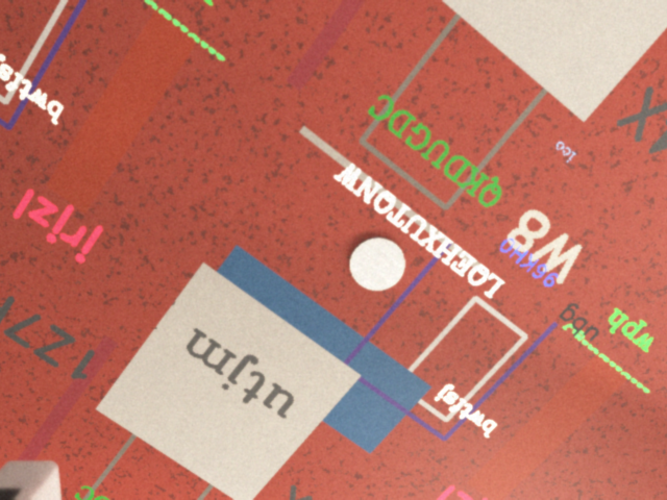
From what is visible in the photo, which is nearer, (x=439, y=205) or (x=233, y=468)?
(x=439, y=205)

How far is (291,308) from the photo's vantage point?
0.679 ft

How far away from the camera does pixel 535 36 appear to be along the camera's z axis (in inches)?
7.05

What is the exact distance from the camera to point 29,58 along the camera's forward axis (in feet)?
0.609

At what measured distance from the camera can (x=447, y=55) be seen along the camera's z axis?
181 mm

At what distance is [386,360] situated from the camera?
0.211 meters

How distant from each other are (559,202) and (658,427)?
0.102m

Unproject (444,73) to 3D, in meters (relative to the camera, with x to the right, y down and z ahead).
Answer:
(0.037, -0.060, 0.183)

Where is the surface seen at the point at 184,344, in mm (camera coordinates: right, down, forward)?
(-58, 37, 212)

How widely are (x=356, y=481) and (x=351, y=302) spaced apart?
0.261ft

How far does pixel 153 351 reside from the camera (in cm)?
21.3

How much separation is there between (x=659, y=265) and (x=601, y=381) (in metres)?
0.050

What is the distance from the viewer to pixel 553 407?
0.214 m

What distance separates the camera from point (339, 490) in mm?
227

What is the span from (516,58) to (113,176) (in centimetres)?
14.6

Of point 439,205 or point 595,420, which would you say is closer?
point 439,205
